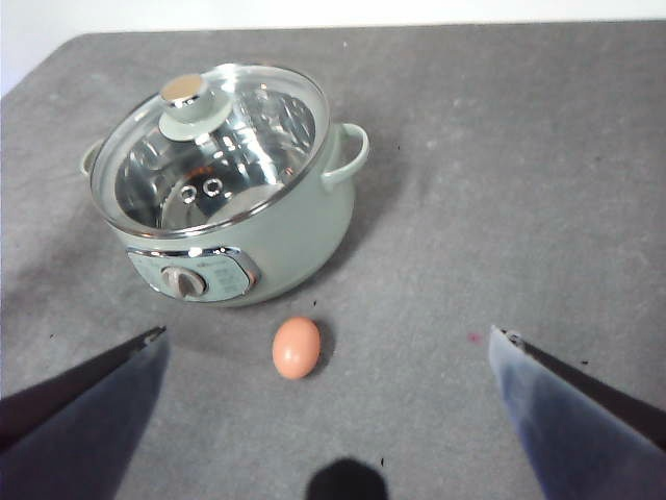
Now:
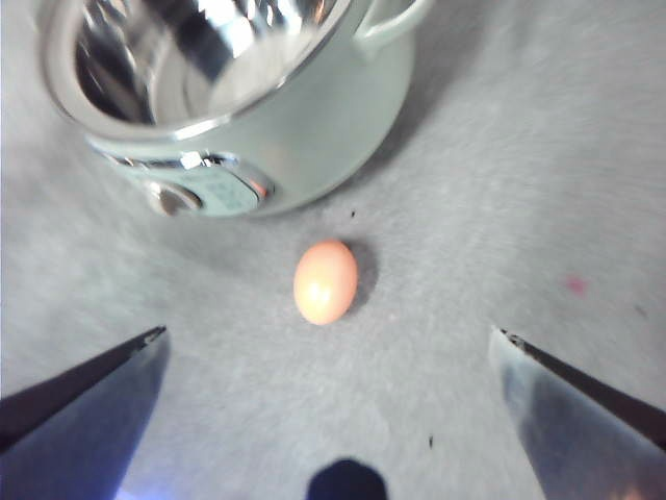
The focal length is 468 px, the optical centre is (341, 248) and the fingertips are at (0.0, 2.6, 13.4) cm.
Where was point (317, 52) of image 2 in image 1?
[298, 183]
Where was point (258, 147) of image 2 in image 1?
[254, 243]
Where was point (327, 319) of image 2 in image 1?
[298, 374]
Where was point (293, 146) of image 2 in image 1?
[278, 245]
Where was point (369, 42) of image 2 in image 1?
[330, 179]
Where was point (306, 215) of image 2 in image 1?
[279, 306]
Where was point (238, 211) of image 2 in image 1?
[232, 295]
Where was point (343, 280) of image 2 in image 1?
[309, 345]
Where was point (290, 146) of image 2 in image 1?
[276, 245]
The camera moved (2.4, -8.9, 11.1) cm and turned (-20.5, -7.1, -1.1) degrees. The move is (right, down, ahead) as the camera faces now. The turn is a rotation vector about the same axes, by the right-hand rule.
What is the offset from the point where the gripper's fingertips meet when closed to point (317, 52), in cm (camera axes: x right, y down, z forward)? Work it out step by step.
Match in image 1: (298, 183)
Lens distortion: small
Corrected for the turn = (298, 183) rotated by (20.5, 7.1, 1.1) degrees = (358, -5)
Parallax in y = -5 − 52 = -57 px
Pixels from centre = -5 − 248 = -253 px
Depth = (focal length × move down − pixels from centre × move ahead) ÷ parallax = (468 × (-8.9) − (-253) × 11.1) ÷ (-57) = (-4165.2 − (-2808.3)) ÷ (-57) = -1356.9 ÷ (-57) = 23.8 cm
Right of the camera = (x − centre x) × depth ÷ focal length = (317 − 341) × 23.8 ÷ 468 = -1.2 cm
Down from the camera = (y − centre y) × depth ÷ focal length = (52 − 248) × 23.8 ÷ 468 = -10.0 cm
Offset = (right, down, depth) − fingertips = (-1.2, -10.0, 23.8) − (0.0, 2.6, 13.4) = (-1.2, -12.6, 10.4) cm
Between the fingers? no
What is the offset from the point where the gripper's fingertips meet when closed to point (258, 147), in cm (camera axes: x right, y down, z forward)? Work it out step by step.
Match in image 1: (254, 243)
Lens distortion: small
Corrected for the turn = (254, 243) rotated by (20.5, 7.1, 1.1) degrees = (311, 67)
Parallax in y = 67 − 147 = -80 px
Pixels from centre = 67 − 248 = -181 px
Depth = (focal length × move down − pixels from centre × move ahead) ÷ parallax = (468 × (-8.9) − (-181) × 11.1) ÷ (-80) = (-4165.2 − (-2009.1)) ÷ (-80) = -2156.1 ÷ (-80) = 27.0 cm
Right of the camera = (x − centre x) × depth ÷ focal length = (258 − 341) × 27.0 ÷ 468 = -4.8 cm
Down from the camera = (y − centre y) × depth ÷ focal length = (147 − 248) × 27.0 ÷ 468 = -5.8 cm
Offset = (right, down, depth) − fingertips = (-4.8, -5.8, 27.0) − (0.0, 2.6, 13.4) = (-4.8, -8.4, 13.6) cm
Between the fingers? no
